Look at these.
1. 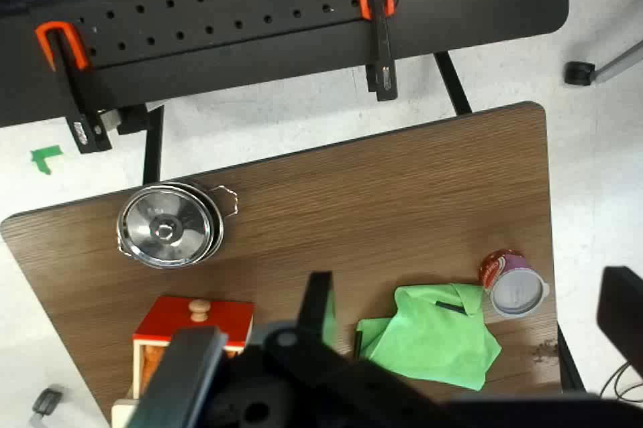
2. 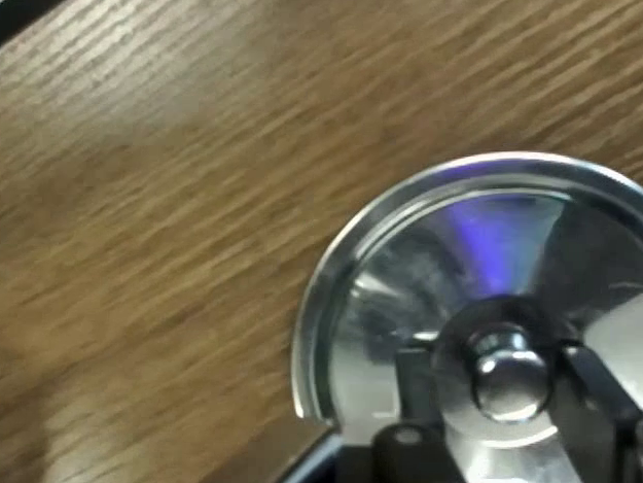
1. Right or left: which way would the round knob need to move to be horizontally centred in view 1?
Right.
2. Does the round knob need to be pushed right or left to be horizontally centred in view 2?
Left.
